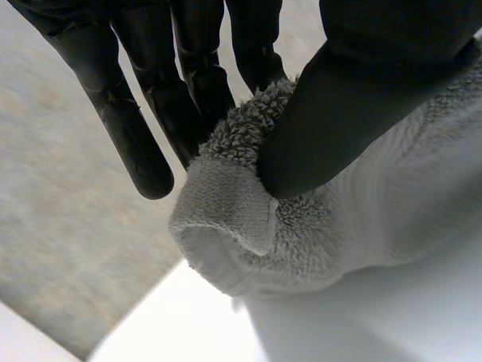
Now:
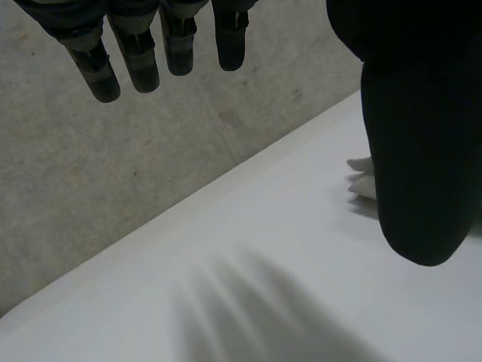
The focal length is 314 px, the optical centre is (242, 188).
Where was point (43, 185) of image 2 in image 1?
[98, 229]
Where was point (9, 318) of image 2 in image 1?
[97, 356]
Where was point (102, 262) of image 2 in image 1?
[169, 289]
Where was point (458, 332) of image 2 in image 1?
out of view
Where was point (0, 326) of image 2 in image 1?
out of view
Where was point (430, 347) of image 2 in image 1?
out of view
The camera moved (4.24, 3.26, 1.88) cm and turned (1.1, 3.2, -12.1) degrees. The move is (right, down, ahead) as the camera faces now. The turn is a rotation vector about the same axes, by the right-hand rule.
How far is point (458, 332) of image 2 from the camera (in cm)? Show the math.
In image 1: out of view, so can't triangulate
Estimated depth ≈ 15.8 cm
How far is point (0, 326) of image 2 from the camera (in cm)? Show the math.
In image 1: out of view, so can't triangulate
Estimated depth ≈ 52.6 cm
